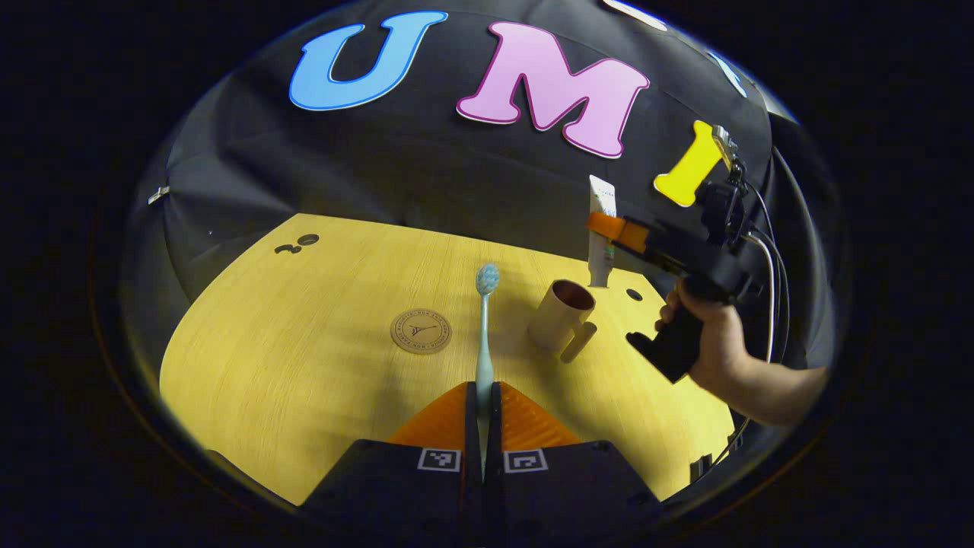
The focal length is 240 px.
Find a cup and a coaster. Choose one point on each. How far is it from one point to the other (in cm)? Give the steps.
Cup: at (561, 315), depth ≈ 32.2 cm
Coaster: at (421, 331), depth ≈ 33.8 cm
Gap across the image ≈ 20.1 cm
Depth gap = 33.8 - 32.2 = 1.6 cm
Distance = √(gap across the image² + depth gap²) = √(20.1² + 1.6²) = 20.2 cm
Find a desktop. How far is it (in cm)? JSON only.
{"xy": [304, 342], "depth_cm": 25.6}
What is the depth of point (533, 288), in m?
0.510
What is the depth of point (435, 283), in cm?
44.2
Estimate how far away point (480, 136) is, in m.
0.402
